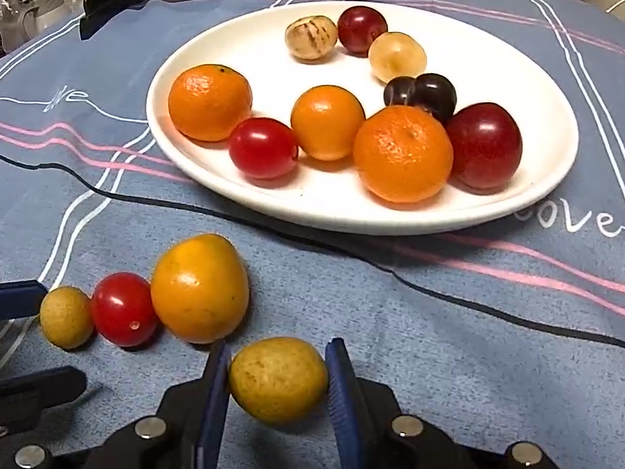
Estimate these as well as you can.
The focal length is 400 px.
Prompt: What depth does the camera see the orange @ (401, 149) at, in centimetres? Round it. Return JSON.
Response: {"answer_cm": 16}

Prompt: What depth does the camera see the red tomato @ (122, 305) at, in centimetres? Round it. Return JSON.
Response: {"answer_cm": 14}

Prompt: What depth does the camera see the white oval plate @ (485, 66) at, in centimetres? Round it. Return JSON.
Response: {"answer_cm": 24}

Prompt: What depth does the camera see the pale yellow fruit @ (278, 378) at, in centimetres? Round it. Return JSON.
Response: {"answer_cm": 10}

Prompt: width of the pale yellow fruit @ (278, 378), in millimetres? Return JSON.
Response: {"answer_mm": 27}

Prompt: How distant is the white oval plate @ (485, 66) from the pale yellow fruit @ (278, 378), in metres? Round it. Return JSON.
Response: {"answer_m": 0.26}

